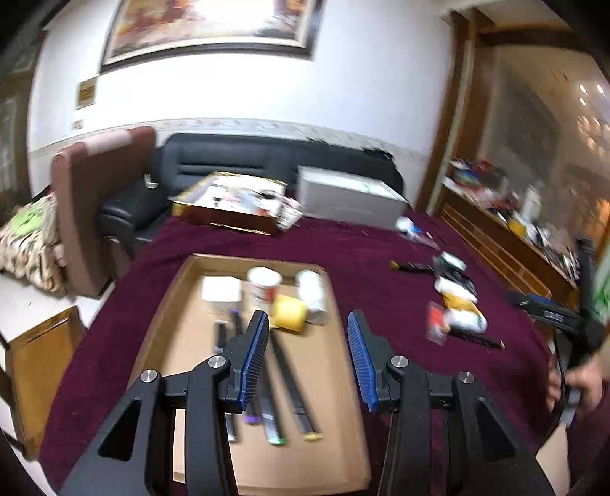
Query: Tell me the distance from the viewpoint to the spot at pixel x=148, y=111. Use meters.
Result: 1.262
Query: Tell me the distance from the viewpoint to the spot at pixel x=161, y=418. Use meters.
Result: 0.051
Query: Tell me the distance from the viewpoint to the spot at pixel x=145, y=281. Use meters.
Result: 0.292
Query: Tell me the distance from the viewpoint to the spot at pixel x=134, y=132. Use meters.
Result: 1.077
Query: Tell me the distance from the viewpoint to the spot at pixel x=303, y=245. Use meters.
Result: 0.481
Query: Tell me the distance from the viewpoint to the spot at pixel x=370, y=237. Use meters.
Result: 0.576
